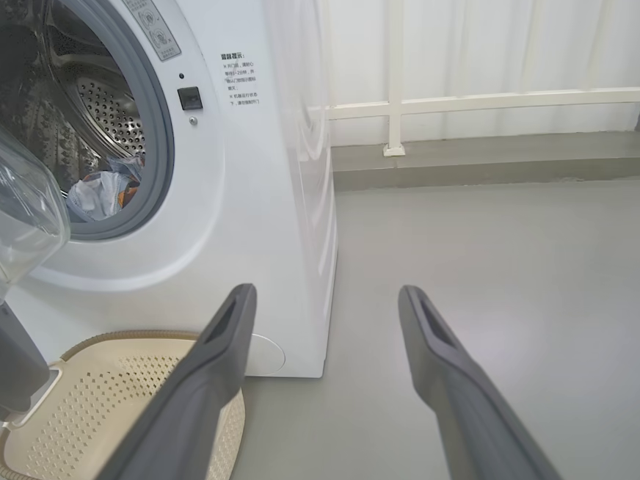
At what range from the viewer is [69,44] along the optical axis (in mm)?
713

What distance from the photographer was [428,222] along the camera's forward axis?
3.371 feet

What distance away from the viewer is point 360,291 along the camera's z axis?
2.665 feet

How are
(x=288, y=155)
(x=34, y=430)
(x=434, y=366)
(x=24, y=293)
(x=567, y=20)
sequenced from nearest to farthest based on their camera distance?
(x=434, y=366)
(x=288, y=155)
(x=34, y=430)
(x=24, y=293)
(x=567, y=20)

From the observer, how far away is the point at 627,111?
1.265m

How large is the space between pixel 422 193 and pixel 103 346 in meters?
0.975

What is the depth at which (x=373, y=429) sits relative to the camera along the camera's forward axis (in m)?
0.532

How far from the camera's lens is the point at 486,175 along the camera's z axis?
118.9 centimetres

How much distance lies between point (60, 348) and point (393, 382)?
59.5 cm

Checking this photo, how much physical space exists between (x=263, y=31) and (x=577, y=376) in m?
0.672

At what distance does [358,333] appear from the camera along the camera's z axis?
0.703m

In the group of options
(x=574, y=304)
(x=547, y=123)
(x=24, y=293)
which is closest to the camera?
(x=24, y=293)

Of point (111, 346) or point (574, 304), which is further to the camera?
point (574, 304)

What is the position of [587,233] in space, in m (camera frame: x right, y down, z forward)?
(0.673, -0.018, 0.908)

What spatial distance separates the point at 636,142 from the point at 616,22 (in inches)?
15.00

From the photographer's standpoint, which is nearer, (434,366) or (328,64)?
(434,366)

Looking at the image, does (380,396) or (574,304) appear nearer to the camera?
(380,396)

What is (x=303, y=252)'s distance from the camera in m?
0.460

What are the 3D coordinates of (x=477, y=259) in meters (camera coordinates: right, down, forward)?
(0.375, 0.047, 0.867)

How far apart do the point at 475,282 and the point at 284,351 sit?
18.67 inches

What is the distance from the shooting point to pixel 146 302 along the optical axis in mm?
533

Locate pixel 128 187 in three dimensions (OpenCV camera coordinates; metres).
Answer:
(-0.277, -0.075, 0.517)

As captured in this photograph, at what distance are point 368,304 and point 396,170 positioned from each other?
0.597 metres
